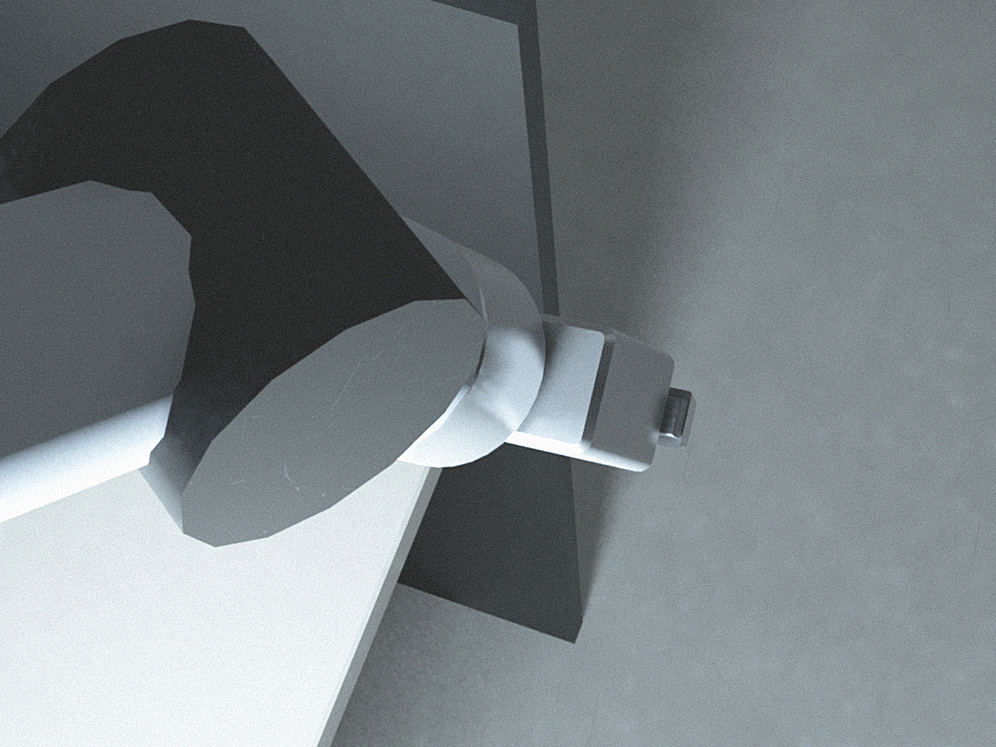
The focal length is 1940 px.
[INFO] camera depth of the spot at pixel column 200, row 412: 40 cm
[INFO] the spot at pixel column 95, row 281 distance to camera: 39 cm
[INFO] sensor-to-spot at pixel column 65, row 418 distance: 38 cm
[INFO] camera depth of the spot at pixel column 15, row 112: 102 cm
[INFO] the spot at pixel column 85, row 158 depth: 42 cm
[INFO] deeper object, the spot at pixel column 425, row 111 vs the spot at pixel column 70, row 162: the spot at pixel column 425, row 111
